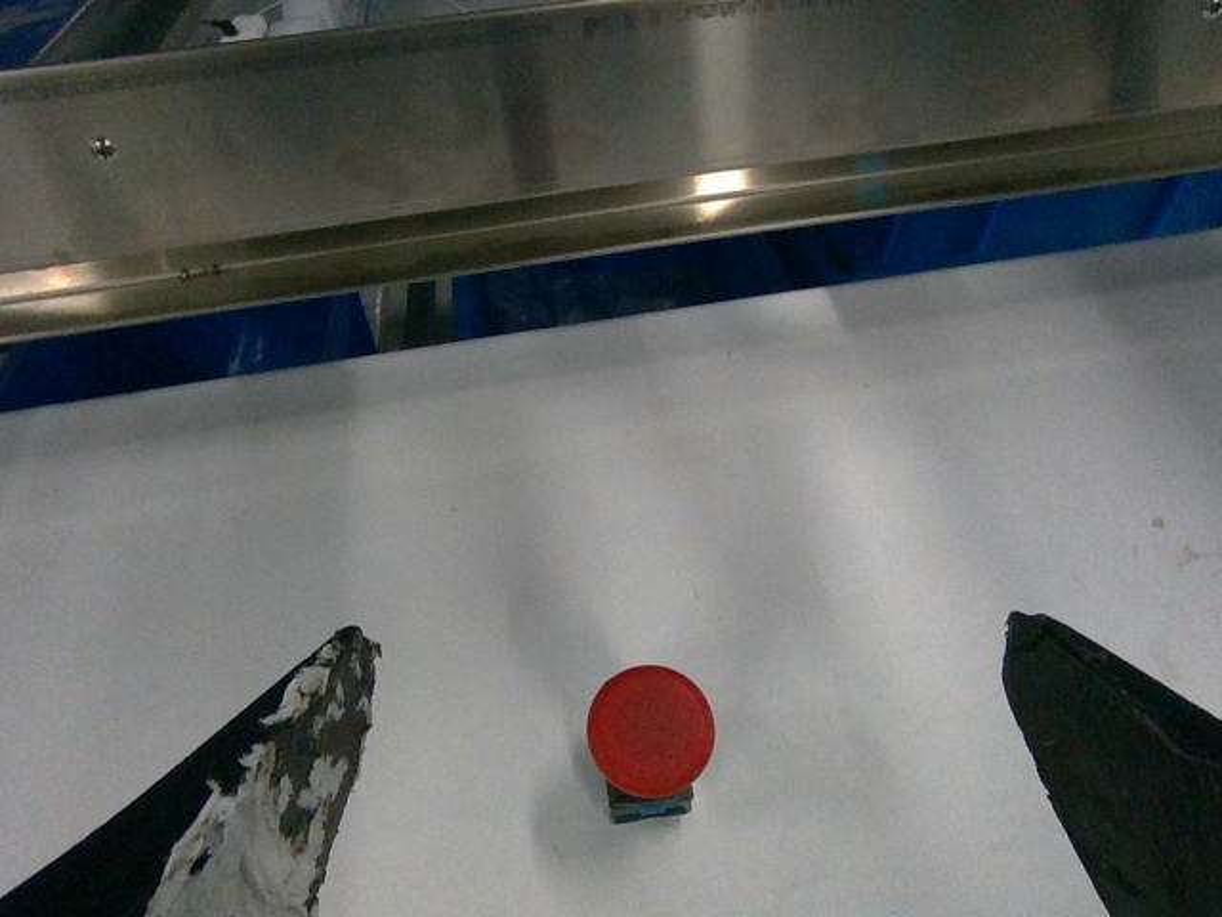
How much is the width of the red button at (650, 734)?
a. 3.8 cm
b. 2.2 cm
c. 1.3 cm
a. 3.8 cm

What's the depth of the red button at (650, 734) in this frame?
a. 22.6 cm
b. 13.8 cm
a. 22.6 cm

